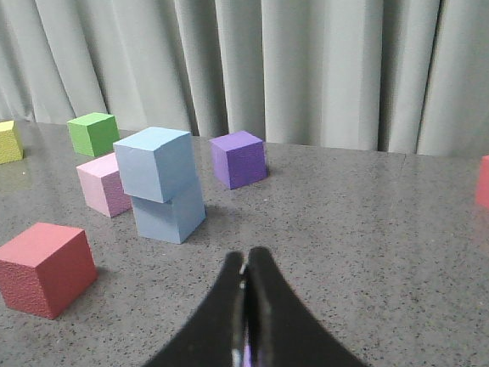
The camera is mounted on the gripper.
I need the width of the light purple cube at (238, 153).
75 mm
